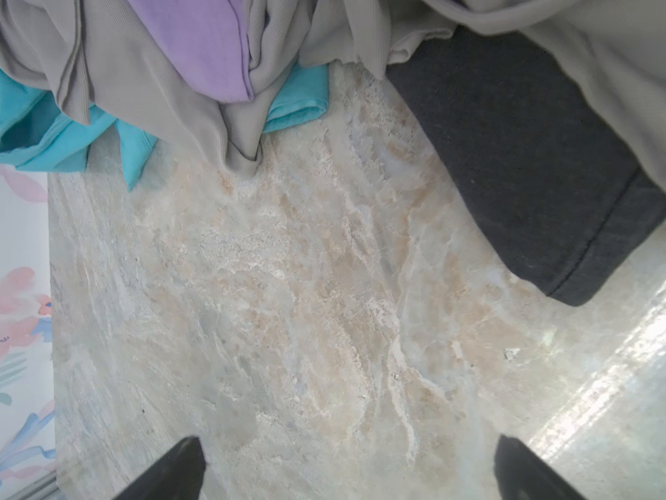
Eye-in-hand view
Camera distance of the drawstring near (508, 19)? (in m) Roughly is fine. Looks like 0.09 metres.
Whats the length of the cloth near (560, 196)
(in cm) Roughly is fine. I make the cloth near (560, 196) about 12 centimetres.
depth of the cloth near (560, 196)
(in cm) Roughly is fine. The depth is 13 centimetres.
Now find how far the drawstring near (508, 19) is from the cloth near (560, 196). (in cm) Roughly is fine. Roughly 6 centimetres.
